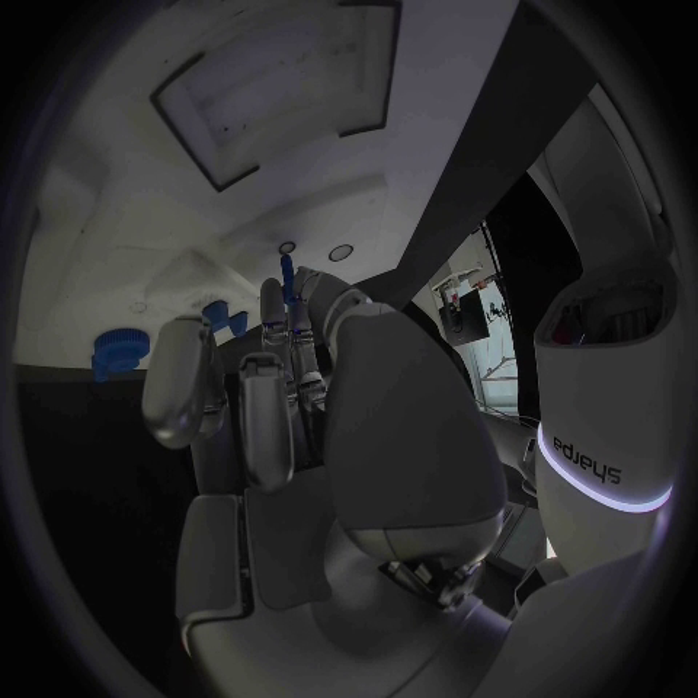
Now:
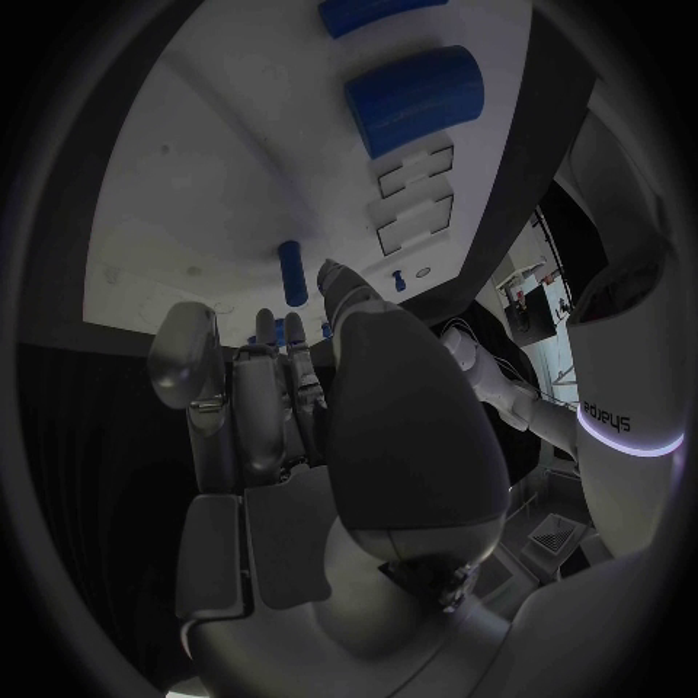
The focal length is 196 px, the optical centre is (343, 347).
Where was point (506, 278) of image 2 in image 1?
[442, 280]
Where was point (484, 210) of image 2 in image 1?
[453, 156]
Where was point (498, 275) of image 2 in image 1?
[435, 278]
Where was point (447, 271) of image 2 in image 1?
[381, 257]
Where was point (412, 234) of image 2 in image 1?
[291, 135]
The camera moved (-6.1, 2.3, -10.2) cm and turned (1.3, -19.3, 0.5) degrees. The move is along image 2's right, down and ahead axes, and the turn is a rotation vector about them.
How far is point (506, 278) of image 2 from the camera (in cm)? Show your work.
In image 1: (442, 280)
Lens distortion: too large to triangulate
Estimated depth ≈ 124.2 cm
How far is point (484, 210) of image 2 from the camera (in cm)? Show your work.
In image 1: (453, 156)
Lens distortion: too large to triangulate
Estimated depth ≈ 17.2 cm
